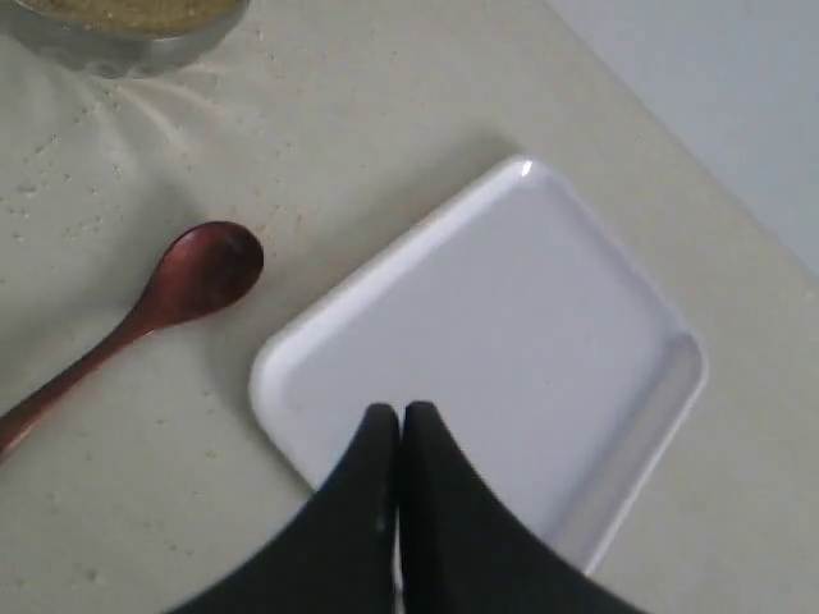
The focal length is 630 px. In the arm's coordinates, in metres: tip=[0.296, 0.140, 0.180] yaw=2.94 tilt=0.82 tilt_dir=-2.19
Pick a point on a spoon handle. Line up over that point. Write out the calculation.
Spoon handle: pixel (18, 422)
Going straight down, the gripper lands at: (225, 494)
Offset right in the image ≈ -0.084 m
Offset up in the image ≈ 0.024 m
Image right, in the arm's axes = (cos(yaw), sin(yaw)) = (cos(2.94), sin(2.94)) = (-0.980, 0.200)
Image up, in the arm's axes = (-sin(yaw), cos(yaw)) = (-0.200, -0.980)
Move = offset right × image right + offset up × image up = -0.084 × (-0.980, 0.200) + 0.024 × (-0.200, -0.980) = (0.078, -0.040) m
New position = tip + move = (0.296, 0.140) + (0.078, -0.040) = (0.374, 0.100) m
Length of the move = √(0.078² + (-0.040)²) = 0.088 m
Lined up already (within 0.02 m)? 0.088 ≥ 0.02, so no
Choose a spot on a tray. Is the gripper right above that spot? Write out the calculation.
Tray: pixel (504, 314)
Going straight down, the gripper lands at: (225, 494)
Offset right in the image ≈ 0.153 m
Offset up in the image ≈ 0.108 m
Image right, in the arm's axes = (cos(yaw), sin(yaw)) = (cos(2.94), sin(2.94)) = (-0.980, 0.200)
Image up, in the arm's axes = (-sin(yaw), cos(yaw)) = (-0.200, -0.980)
Move = offset right × image right + offset up × image up = 0.153 × (-0.980, 0.200) + 0.108 × (-0.200, -0.980) = (-0.172, -0.075) m
New position = tip + move = (0.296, 0.140) + (-0.172, -0.075) = (0.124, 0.065) m
Length of the move = √((-0.172)² + (-0.075)²) = 0.188 m
Lined up (within 0.02 m)? 0.188 ≥ 0.02, so no
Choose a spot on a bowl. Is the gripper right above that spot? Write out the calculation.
Bowl: pixel (111, 56)
Going straight down, the gripper lands at: (225, 494)
Offset right in the image ≈ -0.076 m
Offset up in the image ≈ 0.171 m
Image right, in the arm's axes = (cos(yaw), sin(yaw)) = (cos(2.94), sin(2.94)) = (-0.980, 0.200)
Image up, in the arm's axes = (-sin(yaw), cos(yaw)) = (-0.200, -0.980)
Move = offset right × image right + offset up × image up = -0.076 × (-0.980, 0.200) + 0.171 × (-0.200, -0.980) = (0.040, -0.183) m
New position = tip + move = (0.296, 0.140) + (0.040, -0.183) = (0.336, -0.043) m
Length of the move = √(0.040² + (-0.183)²) = 0.187 m
Lined up (within 0.02 m)? 0.187 ≥ 0.02, so no
